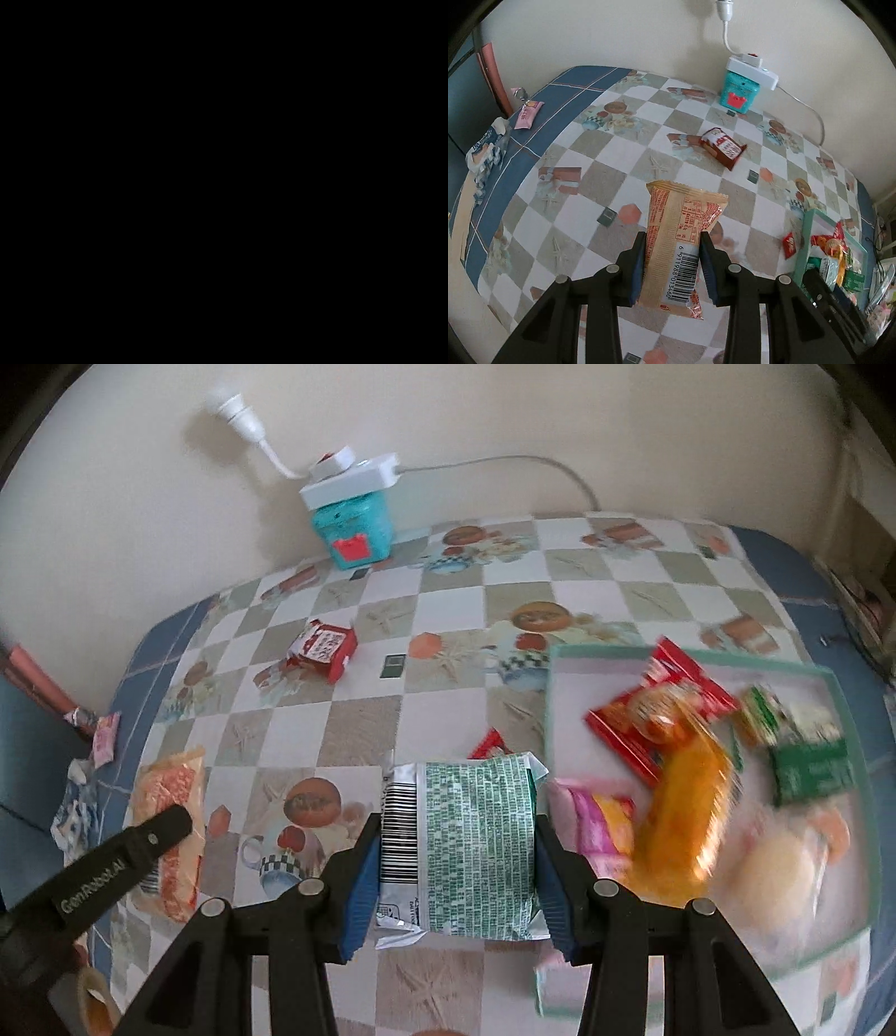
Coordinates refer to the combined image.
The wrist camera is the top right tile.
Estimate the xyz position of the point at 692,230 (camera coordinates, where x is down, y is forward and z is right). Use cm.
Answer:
(2.5, 10.9, 1.4)

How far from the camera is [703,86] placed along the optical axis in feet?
1.294

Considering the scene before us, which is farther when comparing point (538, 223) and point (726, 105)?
point (726, 105)

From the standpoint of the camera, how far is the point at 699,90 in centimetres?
38.2

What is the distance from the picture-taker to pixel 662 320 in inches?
6.60

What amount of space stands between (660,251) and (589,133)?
274mm

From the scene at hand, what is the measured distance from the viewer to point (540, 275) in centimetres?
16.7

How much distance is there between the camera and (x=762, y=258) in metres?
0.214

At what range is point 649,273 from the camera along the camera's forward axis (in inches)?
3.86

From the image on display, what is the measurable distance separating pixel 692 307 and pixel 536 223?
245 millimetres

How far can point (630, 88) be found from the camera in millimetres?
360

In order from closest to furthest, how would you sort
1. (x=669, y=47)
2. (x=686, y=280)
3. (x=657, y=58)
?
(x=686, y=280) → (x=669, y=47) → (x=657, y=58)

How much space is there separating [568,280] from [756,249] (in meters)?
0.236

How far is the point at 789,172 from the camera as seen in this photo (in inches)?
11.54

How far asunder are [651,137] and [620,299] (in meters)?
0.271

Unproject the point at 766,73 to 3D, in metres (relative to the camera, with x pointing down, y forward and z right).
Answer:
(-0.250, 0.255, 0.201)

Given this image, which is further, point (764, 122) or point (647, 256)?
point (764, 122)
